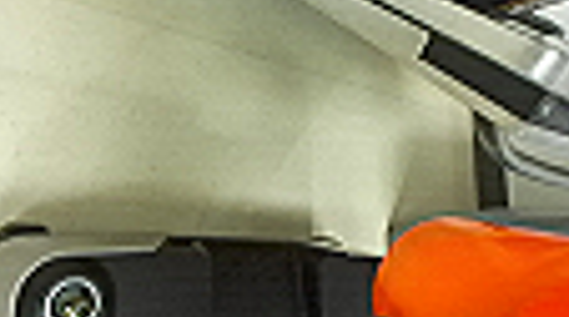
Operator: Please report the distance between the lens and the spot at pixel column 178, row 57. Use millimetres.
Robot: 938 millimetres
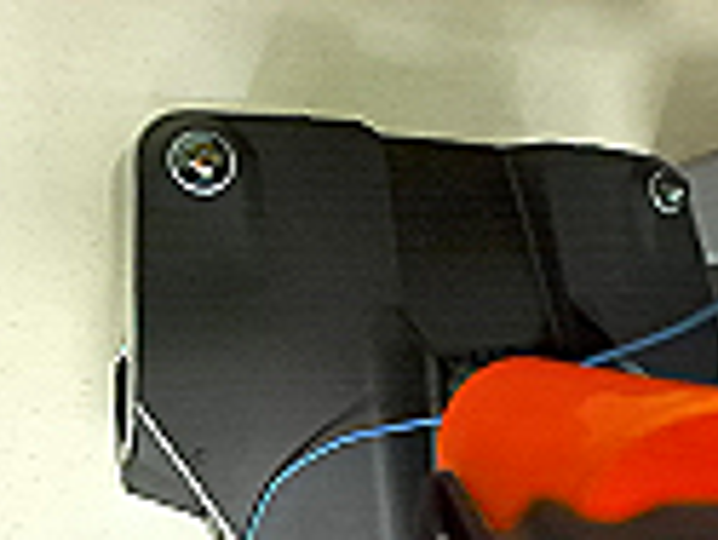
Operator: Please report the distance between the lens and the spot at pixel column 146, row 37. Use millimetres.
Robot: 734 millimetres
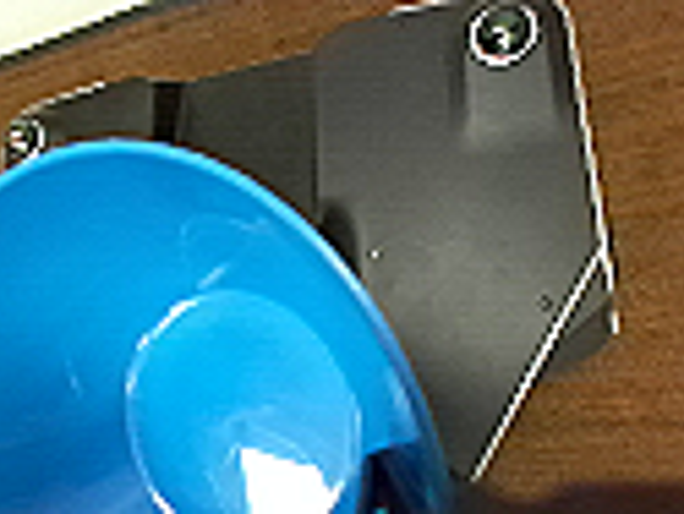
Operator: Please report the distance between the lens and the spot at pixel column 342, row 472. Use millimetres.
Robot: 160 millimetres
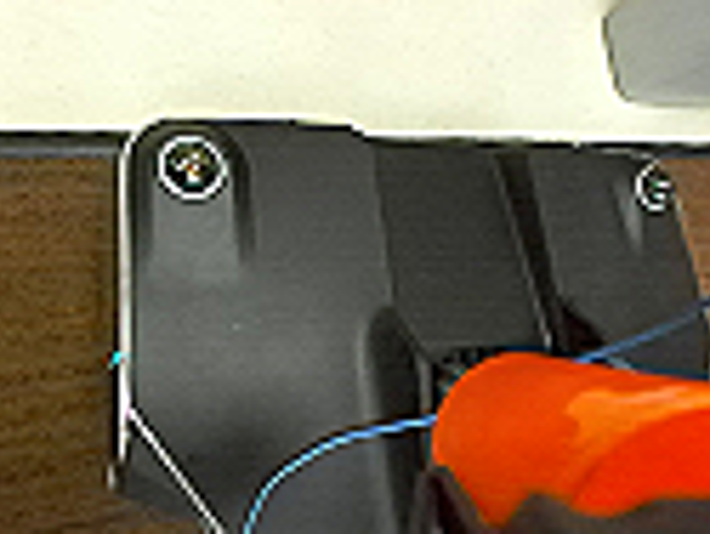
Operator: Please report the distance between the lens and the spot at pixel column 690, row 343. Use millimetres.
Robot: 607 millimetres
